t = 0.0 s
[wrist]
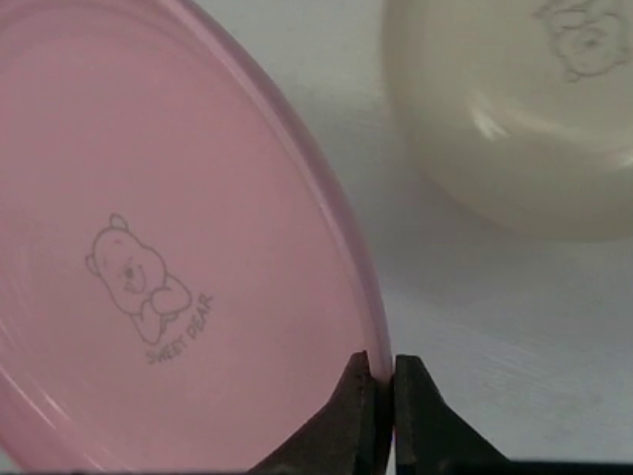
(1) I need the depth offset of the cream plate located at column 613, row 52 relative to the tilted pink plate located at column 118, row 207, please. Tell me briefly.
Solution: The cream plate located at column 613, row 52 is 91 mm farther back.
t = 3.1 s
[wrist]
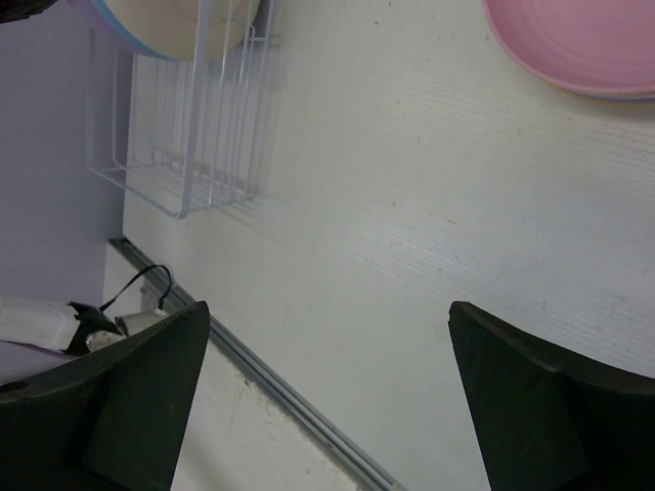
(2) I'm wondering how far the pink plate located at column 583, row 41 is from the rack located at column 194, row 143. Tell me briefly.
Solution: Around 352 mm.
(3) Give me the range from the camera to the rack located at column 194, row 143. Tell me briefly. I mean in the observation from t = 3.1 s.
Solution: Somewhere near 426 mm.
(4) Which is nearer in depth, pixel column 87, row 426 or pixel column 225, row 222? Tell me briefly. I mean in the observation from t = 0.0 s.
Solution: It looks like pixel column 225, row 222 is nearer.
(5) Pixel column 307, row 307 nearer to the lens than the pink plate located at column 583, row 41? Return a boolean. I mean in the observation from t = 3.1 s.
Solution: false
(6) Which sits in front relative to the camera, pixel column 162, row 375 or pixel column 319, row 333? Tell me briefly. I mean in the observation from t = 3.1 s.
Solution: I'd say pixel column 162, row 375.
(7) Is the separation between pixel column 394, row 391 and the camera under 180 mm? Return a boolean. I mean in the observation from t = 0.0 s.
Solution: true
